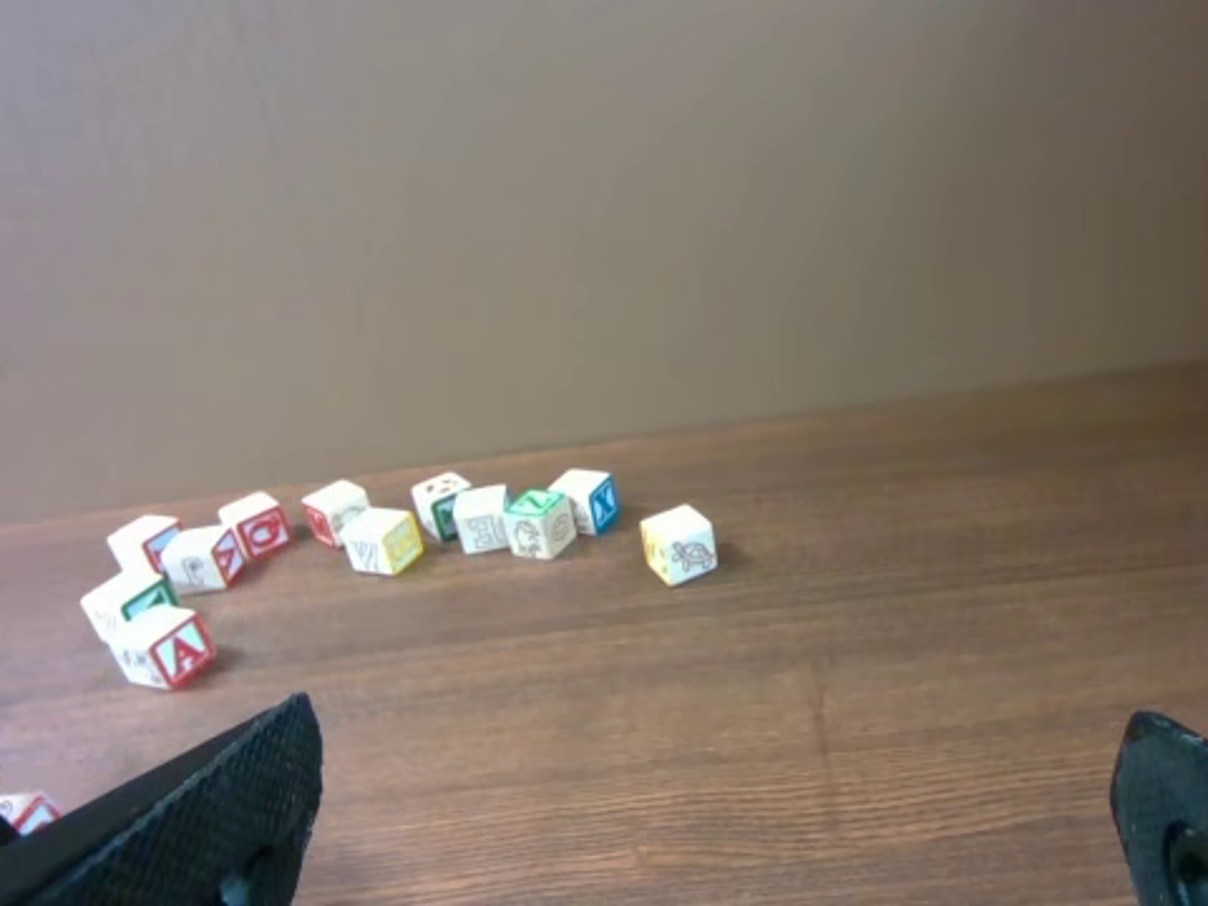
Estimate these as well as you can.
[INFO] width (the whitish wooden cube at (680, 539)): 3.6 cm
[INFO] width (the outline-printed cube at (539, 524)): 4.0 cm
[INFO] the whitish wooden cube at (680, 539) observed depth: 44.6 cm
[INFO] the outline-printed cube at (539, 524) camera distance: 48.2 cm
